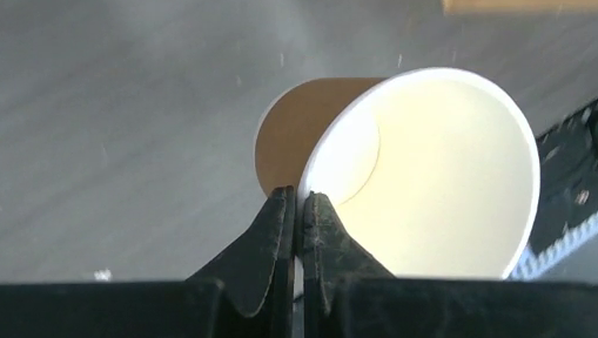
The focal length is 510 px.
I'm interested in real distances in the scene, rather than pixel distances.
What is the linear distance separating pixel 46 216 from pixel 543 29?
0.415m

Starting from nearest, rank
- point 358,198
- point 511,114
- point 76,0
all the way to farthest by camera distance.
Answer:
point 511,114 < point 358,198 < point 76,0

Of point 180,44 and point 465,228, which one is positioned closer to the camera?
point 465,228

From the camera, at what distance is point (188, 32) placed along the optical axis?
1.097 ft

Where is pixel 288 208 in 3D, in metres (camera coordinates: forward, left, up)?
(0.123, 0.002, -0.009)

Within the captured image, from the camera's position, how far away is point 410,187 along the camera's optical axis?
0.665 feet

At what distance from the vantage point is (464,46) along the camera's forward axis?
40.4cm

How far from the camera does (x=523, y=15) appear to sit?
416 mm

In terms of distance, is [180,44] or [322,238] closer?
[322,238]

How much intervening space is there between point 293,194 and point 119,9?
0.239 m

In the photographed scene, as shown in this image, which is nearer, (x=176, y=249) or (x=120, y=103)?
(x=120, y=103)

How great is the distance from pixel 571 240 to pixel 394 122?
0.383 metres

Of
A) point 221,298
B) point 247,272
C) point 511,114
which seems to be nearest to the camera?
point 221,298

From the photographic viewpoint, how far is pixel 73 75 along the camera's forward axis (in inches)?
12.57

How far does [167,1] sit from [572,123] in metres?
0.370

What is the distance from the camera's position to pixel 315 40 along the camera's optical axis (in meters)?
0.364

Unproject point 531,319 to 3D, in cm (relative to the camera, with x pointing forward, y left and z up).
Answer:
(3.3, -1.5, -1.0)

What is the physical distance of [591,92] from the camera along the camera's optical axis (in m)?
0.461

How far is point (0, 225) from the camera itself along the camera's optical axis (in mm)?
331

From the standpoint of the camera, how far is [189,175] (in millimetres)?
361

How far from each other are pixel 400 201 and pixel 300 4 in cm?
20.1

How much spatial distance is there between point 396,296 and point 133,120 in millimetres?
329

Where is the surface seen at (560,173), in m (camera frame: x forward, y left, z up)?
(0.471, -0.245, -0.004)
